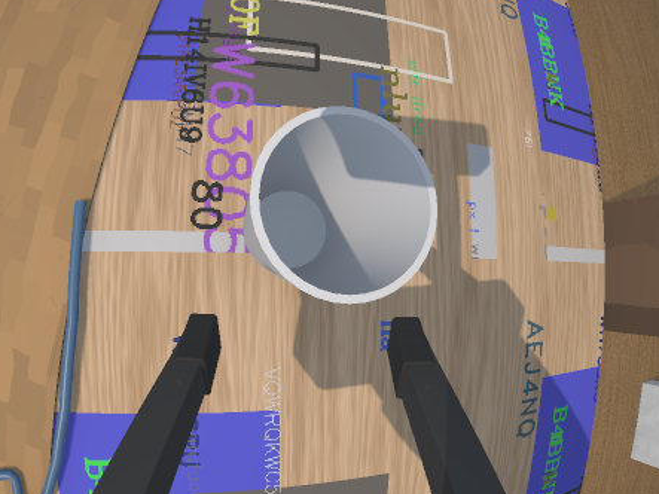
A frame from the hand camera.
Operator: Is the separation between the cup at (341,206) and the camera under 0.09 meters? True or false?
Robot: False.
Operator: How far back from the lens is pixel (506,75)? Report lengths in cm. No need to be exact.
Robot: 30 centimeters.
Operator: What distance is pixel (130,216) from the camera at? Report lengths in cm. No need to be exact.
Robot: 21 centimeters.
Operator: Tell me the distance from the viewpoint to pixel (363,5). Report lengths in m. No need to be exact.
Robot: 0.27 meters.
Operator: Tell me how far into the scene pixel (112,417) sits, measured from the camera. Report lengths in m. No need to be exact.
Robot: 0.20 meters.
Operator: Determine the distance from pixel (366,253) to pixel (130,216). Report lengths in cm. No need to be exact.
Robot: 12 centimeters.
